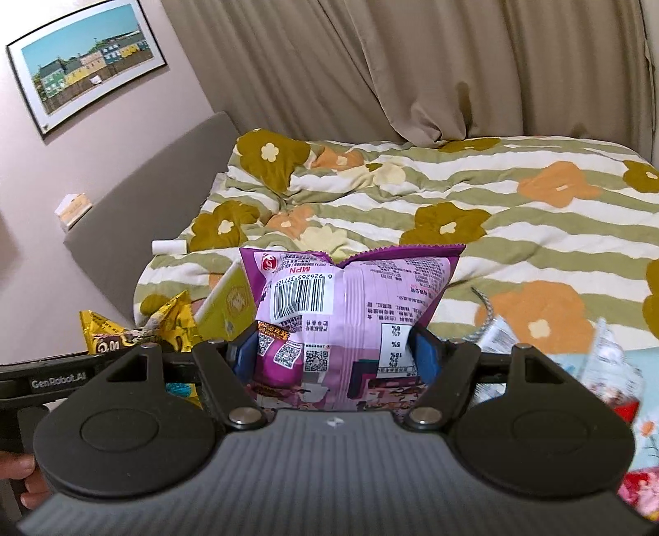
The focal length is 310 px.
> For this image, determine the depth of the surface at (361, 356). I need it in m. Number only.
0.110
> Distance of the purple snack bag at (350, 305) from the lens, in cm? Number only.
11.4
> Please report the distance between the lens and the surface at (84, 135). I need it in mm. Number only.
894
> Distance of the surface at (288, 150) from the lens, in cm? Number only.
115.7
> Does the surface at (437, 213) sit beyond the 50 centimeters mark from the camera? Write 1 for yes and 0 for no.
1
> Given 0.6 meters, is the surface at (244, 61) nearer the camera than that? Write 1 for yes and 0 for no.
0
